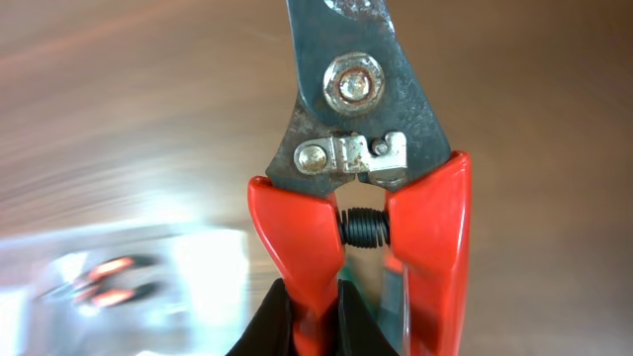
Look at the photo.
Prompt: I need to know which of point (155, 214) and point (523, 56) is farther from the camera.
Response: point (155, 214)

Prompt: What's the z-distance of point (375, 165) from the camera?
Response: about 80 mm

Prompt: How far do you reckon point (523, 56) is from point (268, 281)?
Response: about 339 mm

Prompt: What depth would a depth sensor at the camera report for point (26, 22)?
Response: about 498 mm

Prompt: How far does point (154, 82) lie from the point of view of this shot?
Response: about 417 mm

